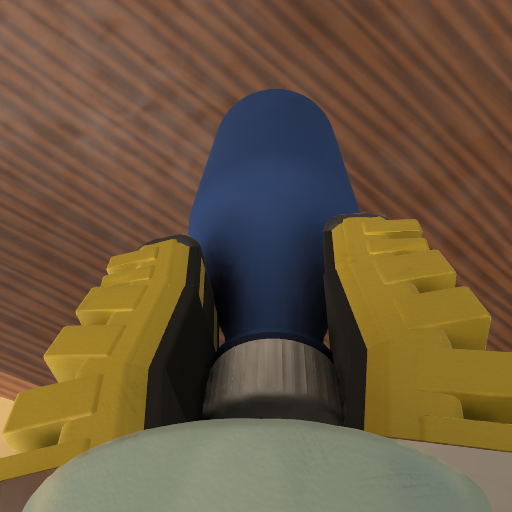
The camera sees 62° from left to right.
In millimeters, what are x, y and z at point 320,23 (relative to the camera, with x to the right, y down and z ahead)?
(55, -199, 362)

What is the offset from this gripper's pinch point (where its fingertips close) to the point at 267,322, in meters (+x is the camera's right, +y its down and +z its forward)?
(0.000, 0.006, -0.009)

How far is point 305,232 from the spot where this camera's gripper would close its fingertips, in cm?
2.4

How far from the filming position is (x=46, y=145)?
0.408m

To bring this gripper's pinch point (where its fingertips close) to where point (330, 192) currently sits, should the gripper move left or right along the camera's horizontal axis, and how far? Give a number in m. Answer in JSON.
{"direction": "right", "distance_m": 0.022}

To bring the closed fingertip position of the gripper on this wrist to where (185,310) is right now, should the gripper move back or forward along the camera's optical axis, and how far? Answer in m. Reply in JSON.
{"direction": "back", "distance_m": 0.024}

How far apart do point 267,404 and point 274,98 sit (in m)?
0.158

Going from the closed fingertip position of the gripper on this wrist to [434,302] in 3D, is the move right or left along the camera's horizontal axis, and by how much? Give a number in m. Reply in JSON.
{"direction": "right", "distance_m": 0.030}

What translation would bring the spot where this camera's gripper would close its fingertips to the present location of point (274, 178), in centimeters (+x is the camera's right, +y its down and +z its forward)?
(0.3, -3.6, 2.2)

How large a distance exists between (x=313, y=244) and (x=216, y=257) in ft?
0.100

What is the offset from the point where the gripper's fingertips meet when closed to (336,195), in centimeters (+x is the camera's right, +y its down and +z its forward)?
(2.4, -3.1, 2.7)

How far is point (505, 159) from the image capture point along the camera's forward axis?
0.438m

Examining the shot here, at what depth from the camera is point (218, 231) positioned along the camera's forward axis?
13.7 cm

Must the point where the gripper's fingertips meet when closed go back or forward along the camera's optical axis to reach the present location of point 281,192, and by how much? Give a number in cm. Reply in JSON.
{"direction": "forward", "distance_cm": 1.8}

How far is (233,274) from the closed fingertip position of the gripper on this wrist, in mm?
13

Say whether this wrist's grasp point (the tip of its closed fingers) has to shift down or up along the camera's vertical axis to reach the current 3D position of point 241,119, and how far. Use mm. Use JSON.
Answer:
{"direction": "up", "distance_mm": 72}

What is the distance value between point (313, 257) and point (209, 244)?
35 mm

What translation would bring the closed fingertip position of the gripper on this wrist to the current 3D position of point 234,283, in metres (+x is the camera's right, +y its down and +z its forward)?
(-0.009, -0.003, 0.005)

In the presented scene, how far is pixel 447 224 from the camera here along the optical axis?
18.79 inches

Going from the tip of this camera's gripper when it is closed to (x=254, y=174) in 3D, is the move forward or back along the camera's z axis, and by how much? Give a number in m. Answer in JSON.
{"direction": "forward", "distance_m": 0.024}
